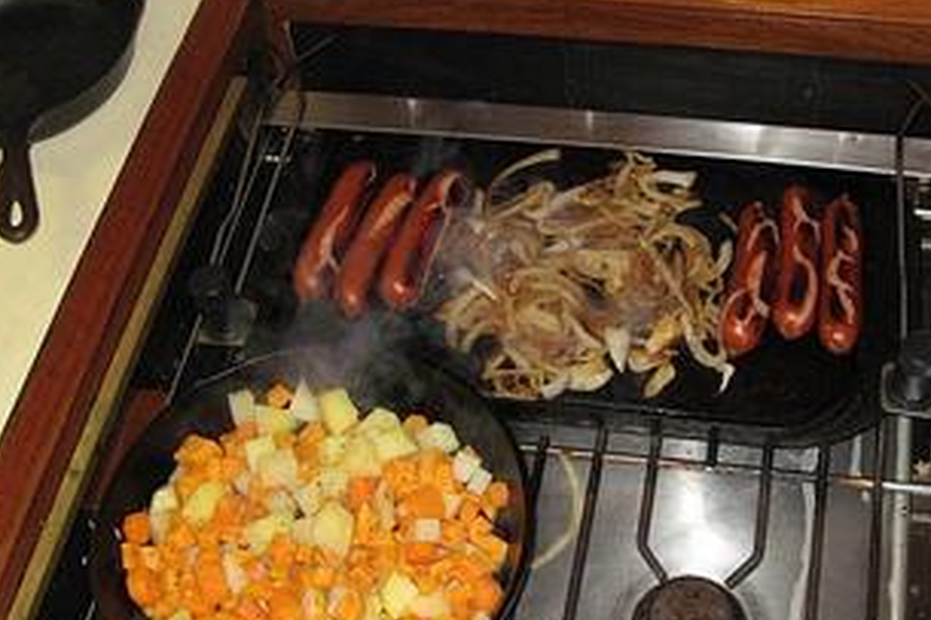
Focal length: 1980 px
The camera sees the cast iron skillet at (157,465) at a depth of 4.2 feet.
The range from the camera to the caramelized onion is 4.5 feet.
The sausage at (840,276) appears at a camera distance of 4.4 feet.
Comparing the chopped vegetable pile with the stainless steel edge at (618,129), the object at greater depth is the stainless steel edge.
